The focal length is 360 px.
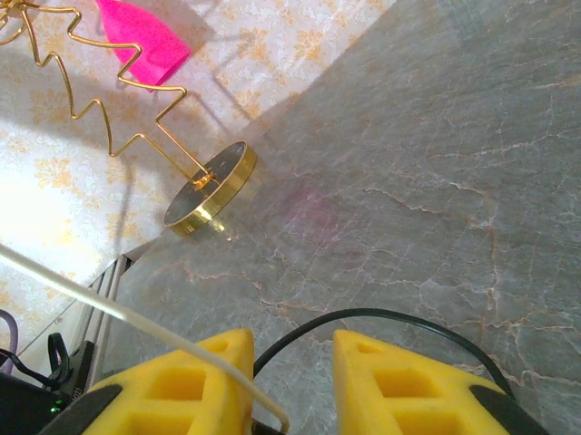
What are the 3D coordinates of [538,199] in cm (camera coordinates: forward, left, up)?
(15.6, -10.9, 0.7)

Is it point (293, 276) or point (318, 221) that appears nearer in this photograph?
point (293, 276)

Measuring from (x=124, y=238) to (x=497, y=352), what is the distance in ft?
1.917

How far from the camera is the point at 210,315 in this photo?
0.275 metres

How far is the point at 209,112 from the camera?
1.866ft

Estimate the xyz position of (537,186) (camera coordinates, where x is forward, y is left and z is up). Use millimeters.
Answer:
(161, -112, 13)

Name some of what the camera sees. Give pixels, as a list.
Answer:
- black cable [372,313]

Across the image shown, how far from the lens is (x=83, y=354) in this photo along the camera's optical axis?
1.219 ft

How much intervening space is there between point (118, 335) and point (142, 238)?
25.5 cm

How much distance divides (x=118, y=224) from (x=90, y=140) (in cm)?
13.9

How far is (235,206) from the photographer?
0.397 m

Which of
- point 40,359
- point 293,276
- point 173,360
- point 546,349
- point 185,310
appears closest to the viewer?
point 173,360

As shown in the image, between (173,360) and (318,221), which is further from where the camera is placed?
(318,221)

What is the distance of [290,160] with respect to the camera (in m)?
0.381

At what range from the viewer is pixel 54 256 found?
563 mm

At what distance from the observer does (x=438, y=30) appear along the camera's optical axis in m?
0.359

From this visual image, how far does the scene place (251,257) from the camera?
0.961 feet

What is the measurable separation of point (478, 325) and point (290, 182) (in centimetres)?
23.2
